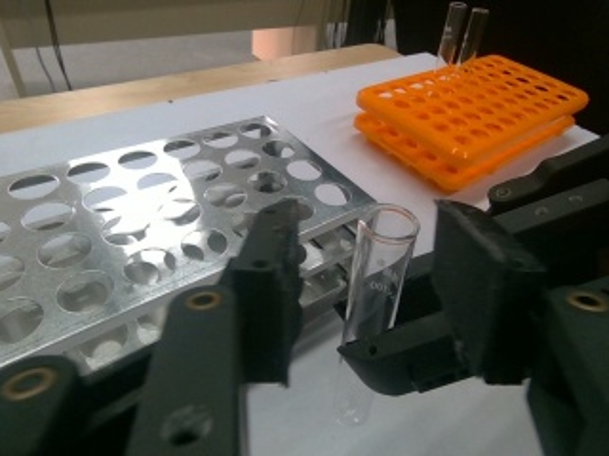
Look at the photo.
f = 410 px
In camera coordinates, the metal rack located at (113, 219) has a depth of 179 mm.
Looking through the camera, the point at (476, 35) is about 369 mm away.
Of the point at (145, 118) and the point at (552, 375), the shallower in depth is the point at (552, 375).
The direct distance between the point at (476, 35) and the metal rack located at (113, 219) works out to 351 mm.
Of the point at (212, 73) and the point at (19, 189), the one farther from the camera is the point at (212, 73).
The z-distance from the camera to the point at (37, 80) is 1379 mm.
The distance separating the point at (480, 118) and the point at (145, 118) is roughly 300 mm.
